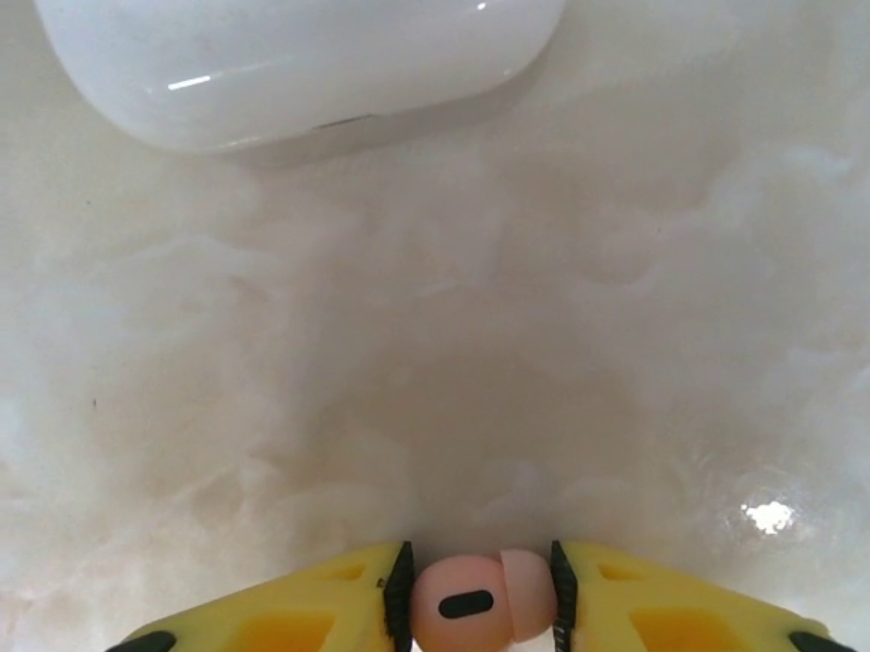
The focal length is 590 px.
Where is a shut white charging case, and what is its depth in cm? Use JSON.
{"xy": [300, 57], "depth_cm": 6.2}
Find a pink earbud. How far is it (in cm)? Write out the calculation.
Position in the image: (468, 601)
Endpoints: (413, 625), (549, 625)
Apparent span = 549 − 413 = 136 px
Real span ≈ 2.0 cm
Distance = focal length × real span / apparent span = 590 × 2.0 / 136 = 8.7 cm
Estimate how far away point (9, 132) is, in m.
0.081
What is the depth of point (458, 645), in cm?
8.3
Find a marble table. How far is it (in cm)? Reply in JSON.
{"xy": [630, 327], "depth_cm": 8.5}
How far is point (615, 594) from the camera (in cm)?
7.2
